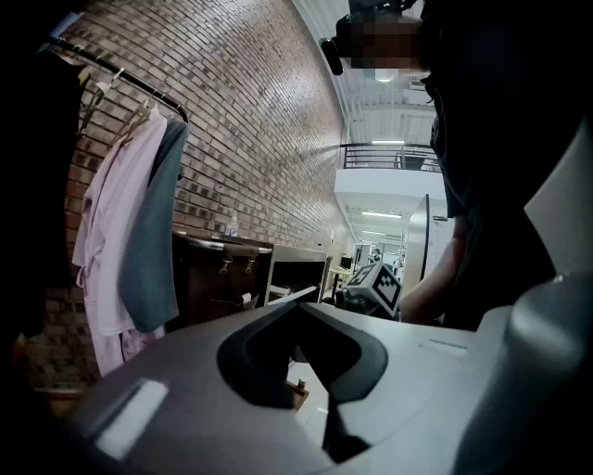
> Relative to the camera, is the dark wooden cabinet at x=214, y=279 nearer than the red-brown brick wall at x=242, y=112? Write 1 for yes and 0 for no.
1
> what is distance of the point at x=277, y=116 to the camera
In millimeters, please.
Maybe 1111 mm.
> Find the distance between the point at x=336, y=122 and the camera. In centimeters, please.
287.2 cm or so.
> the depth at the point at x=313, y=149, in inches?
It's 74.9 in away.
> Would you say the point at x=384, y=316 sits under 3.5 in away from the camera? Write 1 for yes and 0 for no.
0
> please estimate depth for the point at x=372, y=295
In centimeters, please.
17.0 cm.
